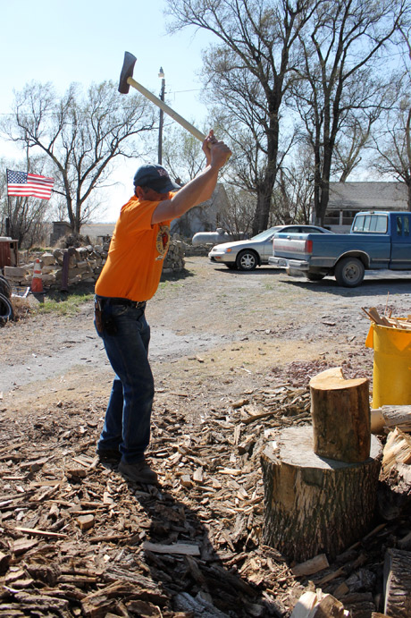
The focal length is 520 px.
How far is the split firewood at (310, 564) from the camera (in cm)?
262.7
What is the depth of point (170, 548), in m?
2.717
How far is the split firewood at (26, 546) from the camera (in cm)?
260.4
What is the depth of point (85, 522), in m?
2.853
